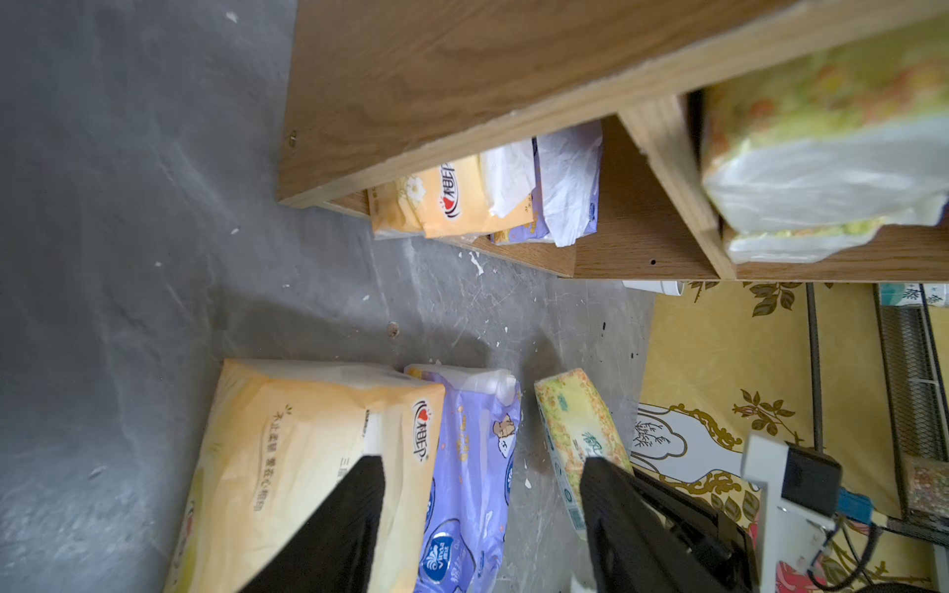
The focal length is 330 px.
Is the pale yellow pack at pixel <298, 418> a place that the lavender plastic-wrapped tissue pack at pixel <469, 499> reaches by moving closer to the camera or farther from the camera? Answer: Closer
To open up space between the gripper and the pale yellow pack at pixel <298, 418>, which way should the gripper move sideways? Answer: Right
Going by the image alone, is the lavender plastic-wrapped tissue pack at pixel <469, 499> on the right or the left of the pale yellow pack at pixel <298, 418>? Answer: Right
